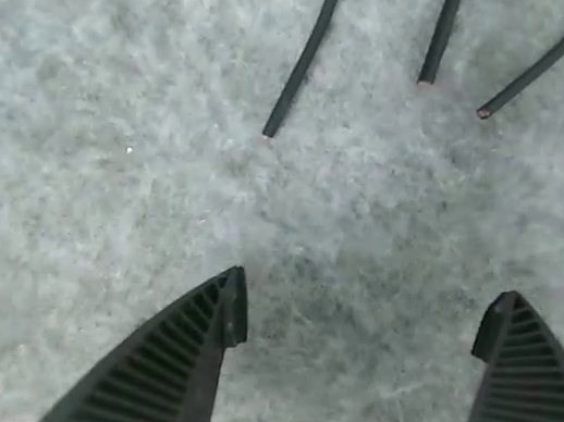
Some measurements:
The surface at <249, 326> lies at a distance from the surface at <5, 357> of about 62 millimeters.
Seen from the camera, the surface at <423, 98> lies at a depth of 138 millimeters.
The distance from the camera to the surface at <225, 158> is 131 millimeters.
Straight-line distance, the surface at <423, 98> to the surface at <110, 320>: 104 millimeters.
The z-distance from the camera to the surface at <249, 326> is 134 millimeters.
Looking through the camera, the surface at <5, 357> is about 127 millimeters away.
